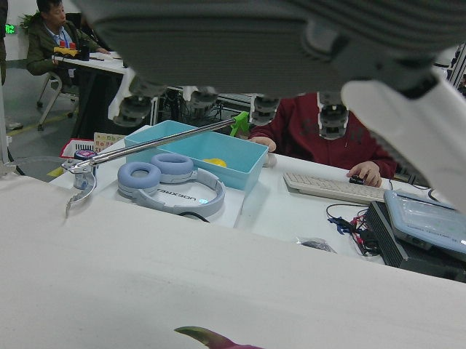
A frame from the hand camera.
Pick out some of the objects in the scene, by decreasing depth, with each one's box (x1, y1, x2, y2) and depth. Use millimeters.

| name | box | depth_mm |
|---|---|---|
| yellow object | [54, 47, 79, 58] | 2285 |
| white keyboard | [283, 172, 385, 204] | 954 |
| light blue plastic bin | [125, 121, 268, 193] | 952 |
| yellow object | [203, 158, 227, 167] | 864 |
| blue plastic case | [384, 190, 466, 254] | 696 |
| clear plastic bag | [296, 237, 336, 253] | 696 |
| black electronic box | [366, 201, 466, 282] | 659 |
| blue headphones | [117, 153, 226, 217] | 617 |

